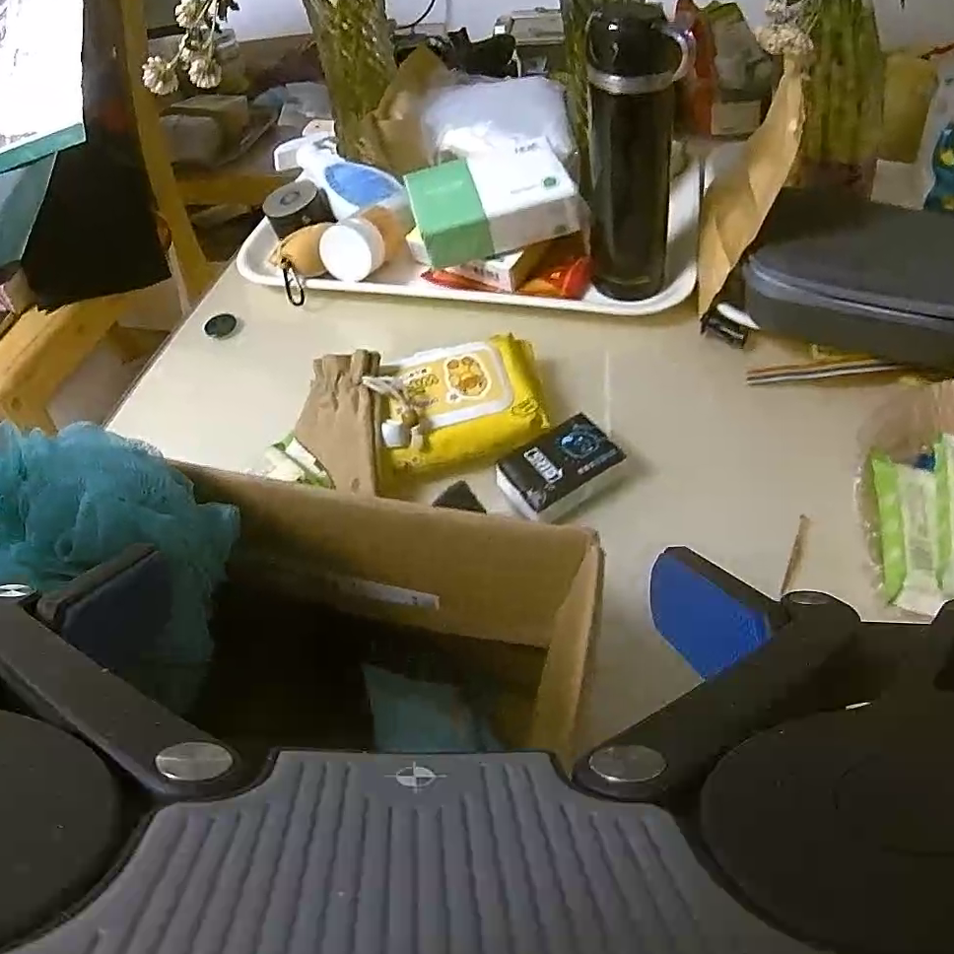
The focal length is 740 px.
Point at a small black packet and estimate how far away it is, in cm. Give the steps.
Location: (562, 463)
Edge pixels: (540, 436), (582, 500)
Span in the image = √((582 − 540)² + (500 − 436)²) = 77 px
Actual span ≈ 5.1 cm
Distance from the camera = focal length × actual span / span in the image = 740 × 5.1 / 77 = 49.0 cm
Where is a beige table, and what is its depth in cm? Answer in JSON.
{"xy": [700, 438], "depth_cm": 49.5}
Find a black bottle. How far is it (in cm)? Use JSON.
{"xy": [632, 142], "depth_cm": 50.6}
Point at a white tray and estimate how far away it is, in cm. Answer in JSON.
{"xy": [391, 283], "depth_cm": 66.5}
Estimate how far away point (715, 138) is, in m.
0.889
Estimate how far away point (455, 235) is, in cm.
59.0
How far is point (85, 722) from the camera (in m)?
0.061
